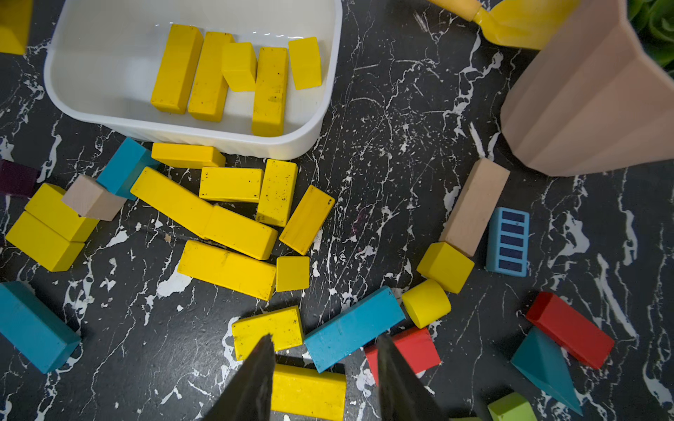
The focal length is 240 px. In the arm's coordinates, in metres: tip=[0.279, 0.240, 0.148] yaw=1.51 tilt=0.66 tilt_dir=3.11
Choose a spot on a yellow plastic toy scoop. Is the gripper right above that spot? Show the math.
Yellow plastic toy scoop: at (510, 22)
Where the gripper would land: (330, 299)
Offset right in the image ≈ 0.198 m
Offset up in the image ≈ 0.280 m
Image right, in the arm's axes = (cos(yaw), sin(yaw)) = (cos(1.51), sin(1.51)) = (0.061, 0.998)
Image up, in the arm's axes = (-sin(yaw), cos(yaw)) = (-0.998, 0.061)
Move = offset right × image right + offset up × image up = 0.198 × (0.061, 0.998) + 0.280 × (-0.998, 0.061) = (-0.267, 0.215) m
New position = tip + move = (0.279, 0.240) + (-0.267, 0.215) = (0.012, 0.455) m
Length of the move = √((-0.267)² + 0.215²) = 0.343 m
Lined up (within 0.02 m)? 0.343 ≥ 0.02, so no
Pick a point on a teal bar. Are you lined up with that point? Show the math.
Teal bar: at (353, 327)
Where the gripper would land: (330, 299)
Offset right in the image ≈ 0.020 m
Offset up in the image ≈ -0.021 m
Image right, in the arm's axes = (cos(yaw), sin(yaw)) = (cos(1.51), sin(1.51)) = (0.061, 0.998)
Image up, in the arm's axes = (-sin(yaw), cos(yaw)) = (-0.998, 0.061)
Move = offset right × image right + offset up × image up = 0.020 × (0.061, 0.998) + (-0.021) × (-0.998, 0.061) = (0.022, 0.019) m
New position = tip + move = (0.279, 0.240) + (0.022, 0.019) = (0.301, 0.259) m
Length of the move = √(0.022² + 0.019²) = 0.029 m
Lined up (within 0.02 m)? 0.029 ≥ 0.02, so no
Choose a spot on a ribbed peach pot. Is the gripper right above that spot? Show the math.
Ribbed peach pot: at (583, 109)
Where the gripper would land: (330, 299)
Offset right in the image ≈ 0.176 m
Offset up in the image ≈ 0.132 m
Image right, in the arm's axes = (cos(yaw), sin(yaw)) = (cos(1.51), sin(1.51)) = (0.061, 0.998)
Image up, in the arm's axes = (-sin(yaw), cos(yaw)) = (-0.998, 0.061)
Move = offset right × image right + offset up × image up = 0.176 × (0.061, 0.998) + 0.132 × (-0.998, 0.061) = (-0.121, 0.184) m
New position = tip + move = (0.279, 0.240) + (-0.121, 0.184) = (0.158, 0.424) m
Length of the move = √((-0.121)² + 0.184²) = 0.220 m
Lined up (within 0.02 m)? 0.220 ≥ 0.02, so no
